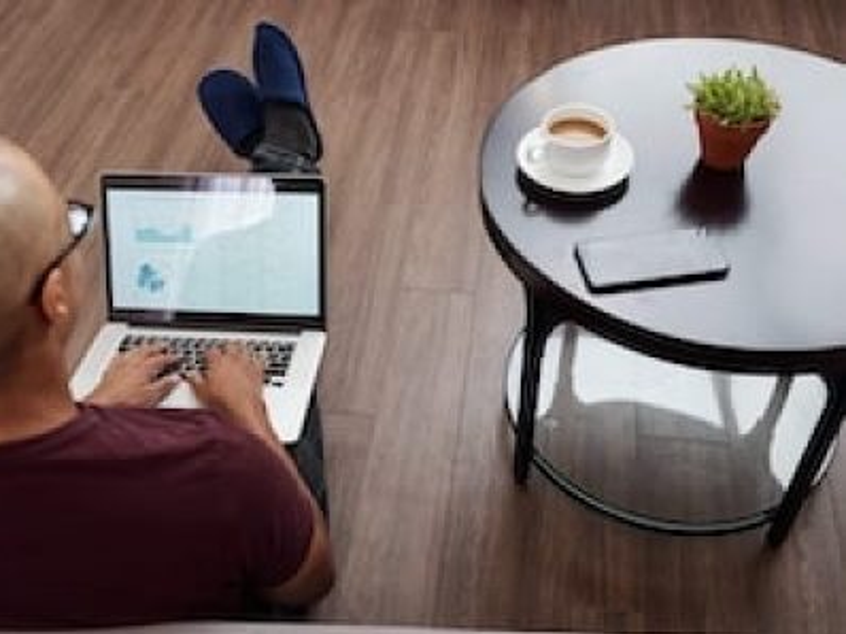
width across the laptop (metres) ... 0.35
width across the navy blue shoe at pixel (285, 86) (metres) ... 0.08
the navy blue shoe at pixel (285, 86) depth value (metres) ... 2.99
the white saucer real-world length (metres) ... 0.15
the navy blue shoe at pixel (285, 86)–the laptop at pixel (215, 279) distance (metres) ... 0.84
